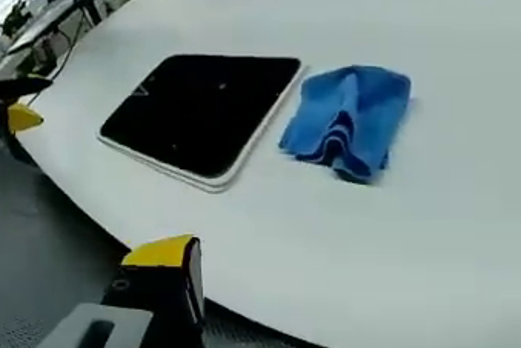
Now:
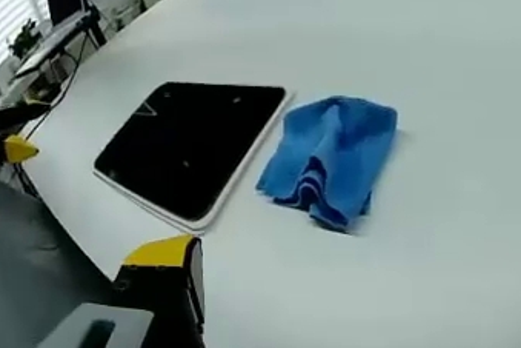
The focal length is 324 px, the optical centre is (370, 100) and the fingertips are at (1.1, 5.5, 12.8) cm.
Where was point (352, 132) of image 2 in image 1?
[370, 96]
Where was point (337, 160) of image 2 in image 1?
[358, 120]
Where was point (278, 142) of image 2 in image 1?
[298, 105]
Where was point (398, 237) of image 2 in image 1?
[414, 199]
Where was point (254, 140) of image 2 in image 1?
[271, 106]
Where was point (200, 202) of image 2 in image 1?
[218, 162]
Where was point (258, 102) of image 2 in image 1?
[273, 74]
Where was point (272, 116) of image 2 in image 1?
[288, 84]
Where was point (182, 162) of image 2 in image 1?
[197, 126]
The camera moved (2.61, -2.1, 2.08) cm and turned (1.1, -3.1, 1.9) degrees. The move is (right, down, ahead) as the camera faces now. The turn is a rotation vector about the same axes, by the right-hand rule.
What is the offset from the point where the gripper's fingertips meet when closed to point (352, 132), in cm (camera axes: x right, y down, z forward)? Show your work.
Same point in image 1: (370, 96)
Lens distortion: small
Without the rotation = (370, 96) rotated by (-1.1, 3.1, -1.9) degrees = (388, 102)
Parallax in x = 388 - 352 = 36 px
Pixels from centre = 388 - 370 = 18 px
Depth = (focal length * move right - pixels from centre * move ahead) / parallax = (324 * 2.61 - 18 * 2.08) / 36 = (845.64 - 37.44) / 36 = 808.2 / 36 = 22.5 cm
Right of the camera = (x - centre x) * depth / focal length = (352 - 370) * 22.5 / 324 = -1.2 cm
Down from the camera = (y - centre y) * depth / focal length = (132 - 100) * 22.5 / 324 = 2.2 cm
Offset = (right, down, depth) - fingertips = (-1.2, 2.2, 22.5) - (1.1, 5.5, 12.8) = (-2.3, -3.3, 9.7) cm
Between the fingers? no
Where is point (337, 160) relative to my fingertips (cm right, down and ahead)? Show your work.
Same point in image 1: (358, 120)
Lens distortion: small
Without the rotation = (358, 120) rotated by (-1.1, 3.1, -1.9) degrees = (376, 126)
Parallax in x = 376 - 337 = 39 px
Pixels from centre = 376 - 370 = 6 px
Depth = (focal length * move right - pixels from centre * move ahead) / parallax = (324 * 2.61 - 6 * 2.08) / 39 = (845.64 - 12.48) / 39 = 833.16 / 39 = 21.4 cm
Right of the camera = (x - centre x) * depth / focal length = (337 - 370) * 21.4 / 324 = -2.2 cm
Down from the camera = (y - centre y) * depth / focal length = (160 - 100) * 21.4 / 324 = 4.0 cm
Offset = (right, down, depth) - fingertips = (-2.2, 4.0, 21.4) - (1.1, 5.5, 12.8) = (-3.3, -1.5, 8.6) cm
Between the fingers? no
